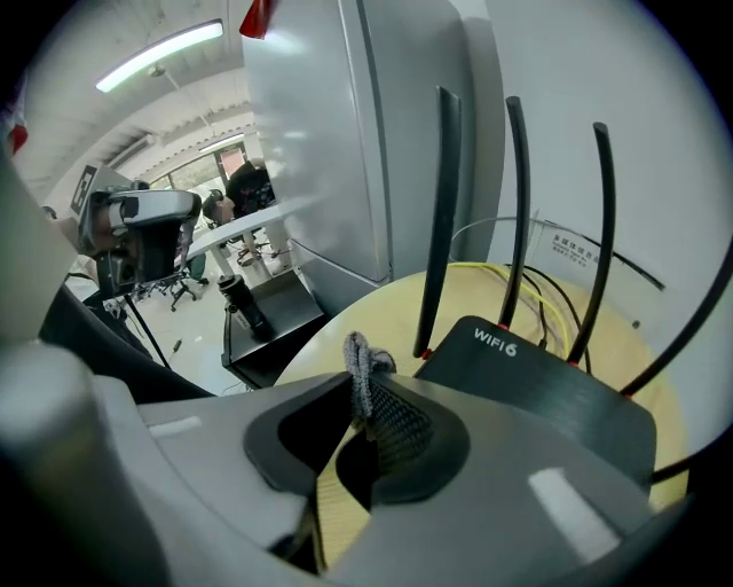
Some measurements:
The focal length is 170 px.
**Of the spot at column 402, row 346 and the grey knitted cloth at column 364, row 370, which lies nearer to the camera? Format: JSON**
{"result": "grey knitted cloth at column 364, row 370"}

